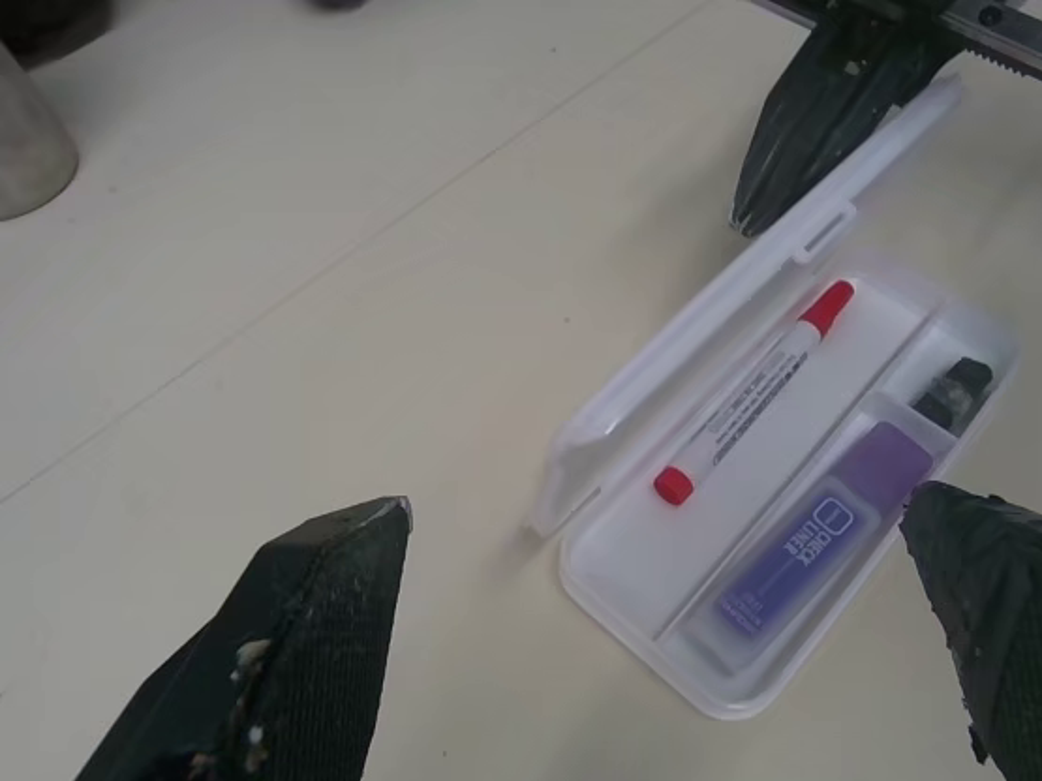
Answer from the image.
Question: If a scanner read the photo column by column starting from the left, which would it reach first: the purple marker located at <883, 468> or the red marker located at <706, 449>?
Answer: the red marker

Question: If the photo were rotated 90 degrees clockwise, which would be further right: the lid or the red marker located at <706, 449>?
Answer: the lid

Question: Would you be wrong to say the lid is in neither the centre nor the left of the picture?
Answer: no

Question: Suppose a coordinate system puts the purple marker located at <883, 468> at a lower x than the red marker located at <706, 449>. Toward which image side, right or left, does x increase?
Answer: left

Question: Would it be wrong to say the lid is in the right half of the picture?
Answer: no

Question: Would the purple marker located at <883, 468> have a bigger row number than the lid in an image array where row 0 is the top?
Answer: yes

